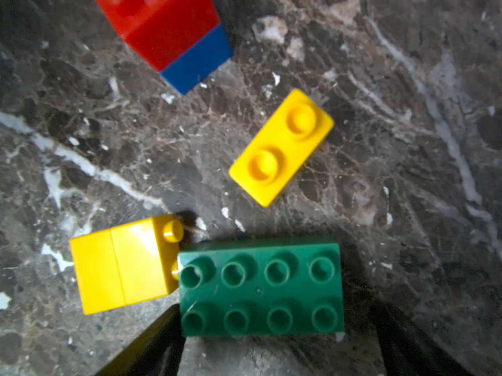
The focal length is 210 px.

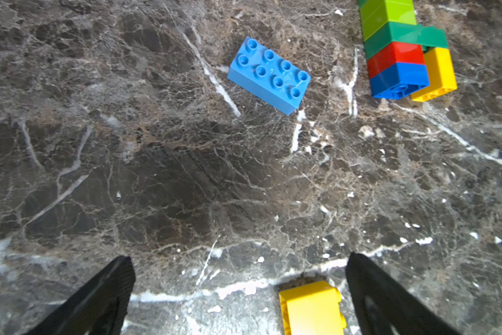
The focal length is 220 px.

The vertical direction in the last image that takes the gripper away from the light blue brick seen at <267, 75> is down.
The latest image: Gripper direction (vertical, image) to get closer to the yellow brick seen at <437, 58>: up.
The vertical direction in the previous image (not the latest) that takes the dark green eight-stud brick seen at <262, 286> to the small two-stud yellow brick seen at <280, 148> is up.
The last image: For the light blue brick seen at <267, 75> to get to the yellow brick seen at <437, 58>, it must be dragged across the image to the right.
